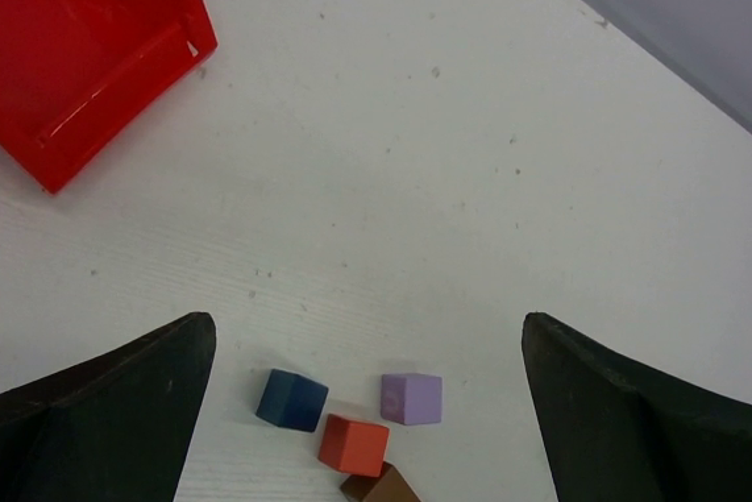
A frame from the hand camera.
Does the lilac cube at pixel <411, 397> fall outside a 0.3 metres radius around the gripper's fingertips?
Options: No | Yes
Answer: No
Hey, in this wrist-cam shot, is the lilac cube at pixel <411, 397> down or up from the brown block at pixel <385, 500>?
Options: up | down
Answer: up
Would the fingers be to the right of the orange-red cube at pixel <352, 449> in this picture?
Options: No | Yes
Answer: Yes
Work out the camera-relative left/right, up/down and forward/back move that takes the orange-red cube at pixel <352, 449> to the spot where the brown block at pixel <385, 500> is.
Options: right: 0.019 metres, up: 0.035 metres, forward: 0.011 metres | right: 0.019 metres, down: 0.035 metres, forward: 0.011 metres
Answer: right: 0.019 metres, down: 0.035 metres, forward: 0.011 metres
